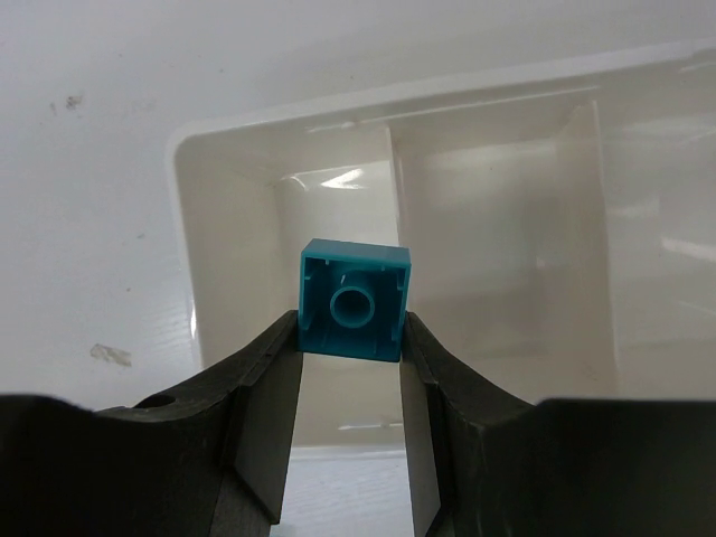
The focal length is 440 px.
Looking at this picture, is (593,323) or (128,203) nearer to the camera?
(593,323)

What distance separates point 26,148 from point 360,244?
27.5 cm

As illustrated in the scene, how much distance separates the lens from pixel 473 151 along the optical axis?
0.252 m

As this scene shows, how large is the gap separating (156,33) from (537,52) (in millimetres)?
231

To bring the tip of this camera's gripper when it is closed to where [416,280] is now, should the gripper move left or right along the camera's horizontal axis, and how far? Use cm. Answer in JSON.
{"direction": "right", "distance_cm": 3.5}

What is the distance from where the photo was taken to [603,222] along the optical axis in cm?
24.5

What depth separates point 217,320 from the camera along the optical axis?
7.76 inches

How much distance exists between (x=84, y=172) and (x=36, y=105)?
0.055m

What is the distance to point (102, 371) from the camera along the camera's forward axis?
0.291 meters

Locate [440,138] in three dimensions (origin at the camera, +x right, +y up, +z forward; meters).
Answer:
(0.039, 0.068, 0.235)

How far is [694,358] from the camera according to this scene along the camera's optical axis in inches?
9.59

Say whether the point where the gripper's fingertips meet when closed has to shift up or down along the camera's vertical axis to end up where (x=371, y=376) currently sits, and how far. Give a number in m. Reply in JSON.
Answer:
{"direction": "down", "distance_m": 0.049}

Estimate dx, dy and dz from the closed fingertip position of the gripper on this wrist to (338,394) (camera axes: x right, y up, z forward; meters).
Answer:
(-0.012, -0.061, 0.122)

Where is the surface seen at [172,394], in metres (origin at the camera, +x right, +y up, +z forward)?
(-0.035, -0.023, 0.079)

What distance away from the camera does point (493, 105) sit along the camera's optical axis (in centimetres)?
18.3

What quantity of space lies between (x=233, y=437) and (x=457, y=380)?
0.042 meters

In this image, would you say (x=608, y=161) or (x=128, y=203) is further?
(x=128, y=203)

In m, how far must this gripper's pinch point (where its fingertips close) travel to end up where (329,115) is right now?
0.082

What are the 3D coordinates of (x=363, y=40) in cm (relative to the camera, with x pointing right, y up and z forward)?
(-0.3, 13.2, 25.6)

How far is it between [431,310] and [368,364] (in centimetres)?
5.0

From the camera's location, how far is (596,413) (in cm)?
3.3

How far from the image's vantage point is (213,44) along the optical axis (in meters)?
0.268

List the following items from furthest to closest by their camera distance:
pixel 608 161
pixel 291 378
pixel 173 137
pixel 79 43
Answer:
1. pixel 79 43
2. pixel 608 161
3. pixel 173 137
4. pixel 291 378

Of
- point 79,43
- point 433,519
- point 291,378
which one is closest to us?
point 433,519

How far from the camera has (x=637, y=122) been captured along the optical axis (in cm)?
23.9

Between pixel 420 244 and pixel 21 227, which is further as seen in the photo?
pixel 21 227

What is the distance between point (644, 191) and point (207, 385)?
0.825 ft
